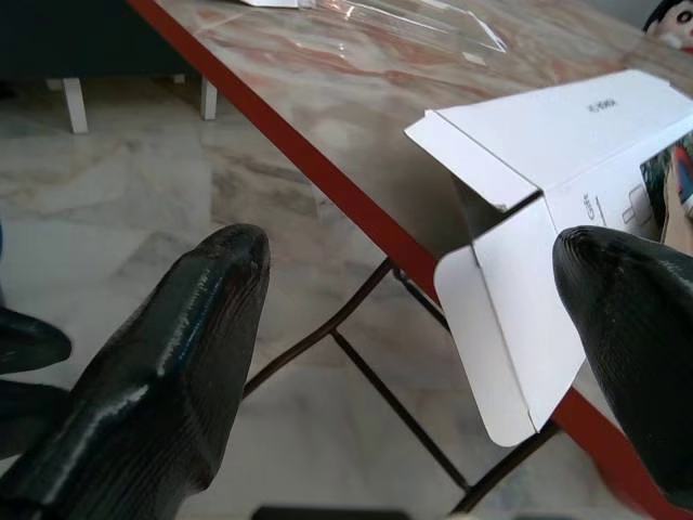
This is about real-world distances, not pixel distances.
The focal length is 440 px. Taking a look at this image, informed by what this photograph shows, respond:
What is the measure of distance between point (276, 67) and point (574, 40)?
0.47 meters

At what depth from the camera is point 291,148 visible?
216 millimetres

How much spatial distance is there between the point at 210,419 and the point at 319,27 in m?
0.32

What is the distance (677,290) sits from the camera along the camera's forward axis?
2.51 inches

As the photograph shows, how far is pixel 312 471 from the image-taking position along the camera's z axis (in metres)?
0.81

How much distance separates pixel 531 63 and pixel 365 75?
0.22m

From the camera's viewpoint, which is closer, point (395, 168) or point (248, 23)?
point (395, 168)

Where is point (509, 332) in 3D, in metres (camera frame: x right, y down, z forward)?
(0.047, 0.021, 0.122)

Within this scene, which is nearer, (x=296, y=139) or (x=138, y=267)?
(x=296, y=139)

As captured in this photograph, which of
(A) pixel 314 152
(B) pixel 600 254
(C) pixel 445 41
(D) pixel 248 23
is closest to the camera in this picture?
(B) pixel 600 254

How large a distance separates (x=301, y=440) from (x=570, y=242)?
832 millimetres

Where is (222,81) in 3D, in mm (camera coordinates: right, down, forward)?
(-65, -96, 241)

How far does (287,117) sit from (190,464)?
186 millimetres

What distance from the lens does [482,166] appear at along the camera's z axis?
15.0 cm

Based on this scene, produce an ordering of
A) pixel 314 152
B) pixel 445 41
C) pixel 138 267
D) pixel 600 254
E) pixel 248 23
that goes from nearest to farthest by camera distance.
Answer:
pixel 600 254 < pixel 314 152 < pixel 248 23 < pixel 445 41 < pixel 138 267

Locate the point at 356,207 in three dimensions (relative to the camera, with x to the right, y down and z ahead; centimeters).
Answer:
(0.7, -2.2, 19.5)

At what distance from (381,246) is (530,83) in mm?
266

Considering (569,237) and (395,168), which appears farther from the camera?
(395,168)

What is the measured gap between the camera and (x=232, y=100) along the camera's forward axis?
0.24 m

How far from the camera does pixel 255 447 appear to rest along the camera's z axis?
31.83 inches

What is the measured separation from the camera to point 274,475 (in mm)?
789

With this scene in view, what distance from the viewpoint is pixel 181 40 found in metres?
0.26

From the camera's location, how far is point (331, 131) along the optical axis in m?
0.22
